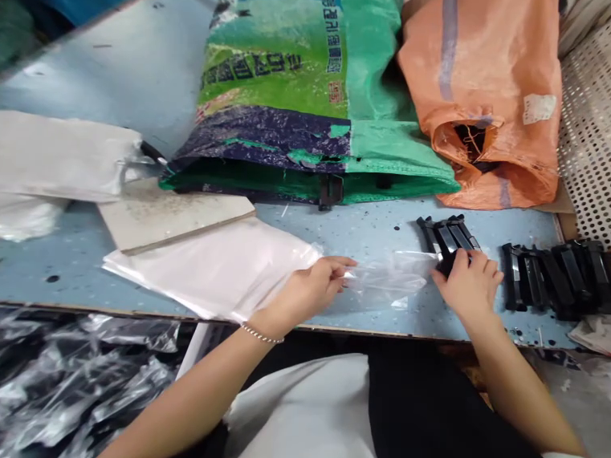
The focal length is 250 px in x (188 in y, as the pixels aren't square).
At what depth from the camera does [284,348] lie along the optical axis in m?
0.583

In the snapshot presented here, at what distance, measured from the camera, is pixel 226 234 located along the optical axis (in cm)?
46.3

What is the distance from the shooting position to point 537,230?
46.6cm

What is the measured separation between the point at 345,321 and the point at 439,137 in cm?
45.6

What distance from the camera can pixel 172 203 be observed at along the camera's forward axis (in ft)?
1.622

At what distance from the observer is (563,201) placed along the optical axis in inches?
18.19

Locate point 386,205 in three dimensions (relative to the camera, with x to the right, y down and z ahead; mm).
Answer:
(168, -65, 498)

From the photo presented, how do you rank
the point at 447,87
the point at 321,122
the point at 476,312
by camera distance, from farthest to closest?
the point at 447,87 → the point at 321,122 → the point at 476,312

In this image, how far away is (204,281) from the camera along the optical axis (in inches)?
17.10

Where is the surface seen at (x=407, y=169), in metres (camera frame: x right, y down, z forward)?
(0.182, -0.140, 0.419)

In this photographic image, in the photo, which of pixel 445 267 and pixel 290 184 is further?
pixel 290 184

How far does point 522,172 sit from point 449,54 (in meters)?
0.390

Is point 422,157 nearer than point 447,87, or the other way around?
point 422,157

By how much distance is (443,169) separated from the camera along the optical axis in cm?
42.7

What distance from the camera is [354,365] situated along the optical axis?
1.362ft

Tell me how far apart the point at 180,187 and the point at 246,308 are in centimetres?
27.5

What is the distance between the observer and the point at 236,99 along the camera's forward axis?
1.596 feet

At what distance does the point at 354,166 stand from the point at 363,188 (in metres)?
0.126

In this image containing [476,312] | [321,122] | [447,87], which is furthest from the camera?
[447,87]

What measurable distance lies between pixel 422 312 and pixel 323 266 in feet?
0.790

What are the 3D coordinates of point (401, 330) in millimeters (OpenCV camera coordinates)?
(158, 220, 393)

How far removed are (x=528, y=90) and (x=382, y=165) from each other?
0.466 meters

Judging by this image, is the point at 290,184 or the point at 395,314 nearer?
the point at 395,314
